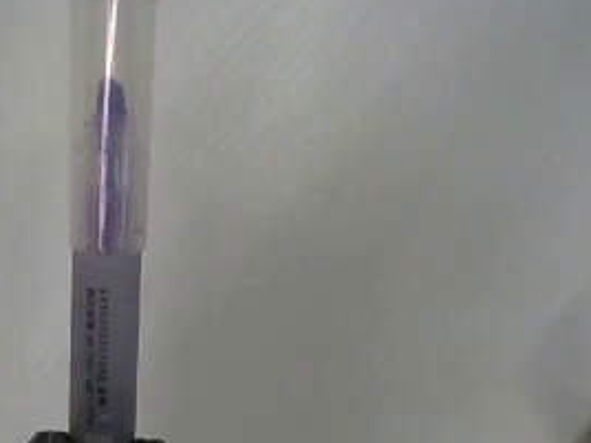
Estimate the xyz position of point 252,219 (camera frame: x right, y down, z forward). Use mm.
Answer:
(-11, 0, 215)

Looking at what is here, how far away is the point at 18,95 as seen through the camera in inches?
7.86

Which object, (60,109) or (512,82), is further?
(512,82)

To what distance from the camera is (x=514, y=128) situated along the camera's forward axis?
23.7cm

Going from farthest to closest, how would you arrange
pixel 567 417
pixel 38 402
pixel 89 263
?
pixel 567 417, pixel 38 402, pixel 89 263

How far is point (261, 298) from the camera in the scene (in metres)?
0.21

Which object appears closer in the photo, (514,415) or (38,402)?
(38,402)

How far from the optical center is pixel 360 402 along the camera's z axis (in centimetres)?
22.1

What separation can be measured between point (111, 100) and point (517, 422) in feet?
0.49

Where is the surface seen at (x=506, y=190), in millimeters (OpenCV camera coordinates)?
(52, -7, 236)

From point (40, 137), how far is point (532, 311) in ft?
0.43

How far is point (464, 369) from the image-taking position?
0.754ft

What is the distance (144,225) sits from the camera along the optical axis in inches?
7.97

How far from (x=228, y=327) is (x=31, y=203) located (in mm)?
56

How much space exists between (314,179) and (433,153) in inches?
1.24

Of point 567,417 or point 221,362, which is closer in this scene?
point 221,362

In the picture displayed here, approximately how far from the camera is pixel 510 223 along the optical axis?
0.24m

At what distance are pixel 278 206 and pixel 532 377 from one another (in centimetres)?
8.1

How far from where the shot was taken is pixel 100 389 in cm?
13.5

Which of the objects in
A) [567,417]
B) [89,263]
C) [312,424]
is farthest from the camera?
[567,417]

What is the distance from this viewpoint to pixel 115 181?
134 millimetres

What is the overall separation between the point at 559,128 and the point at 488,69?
0.02 m

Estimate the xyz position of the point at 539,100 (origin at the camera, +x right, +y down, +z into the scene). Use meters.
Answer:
(0.060, -0.029, 0.240)
